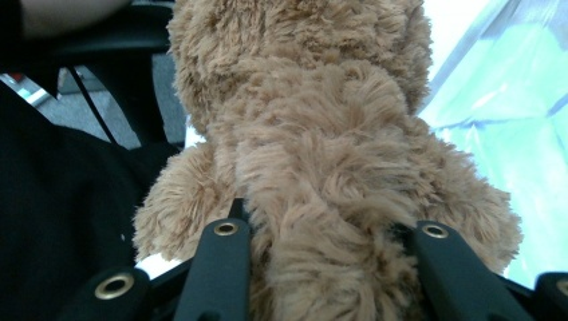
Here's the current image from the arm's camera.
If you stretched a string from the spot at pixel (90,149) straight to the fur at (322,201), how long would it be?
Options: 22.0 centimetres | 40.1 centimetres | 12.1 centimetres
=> 40.1 centimetres
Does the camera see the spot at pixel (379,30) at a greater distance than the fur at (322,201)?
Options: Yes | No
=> Yes
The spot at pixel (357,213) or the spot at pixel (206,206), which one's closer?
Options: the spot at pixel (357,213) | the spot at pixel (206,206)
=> the spot at pixel (357,213)
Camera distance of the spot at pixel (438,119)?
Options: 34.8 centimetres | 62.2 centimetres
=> 34.8 centimetres
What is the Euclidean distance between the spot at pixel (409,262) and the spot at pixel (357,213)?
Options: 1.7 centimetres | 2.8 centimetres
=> 1.7 centimetres
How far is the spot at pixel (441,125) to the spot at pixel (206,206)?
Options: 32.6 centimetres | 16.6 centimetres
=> 32.6 centimetres
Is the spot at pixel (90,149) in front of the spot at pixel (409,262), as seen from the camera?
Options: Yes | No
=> No
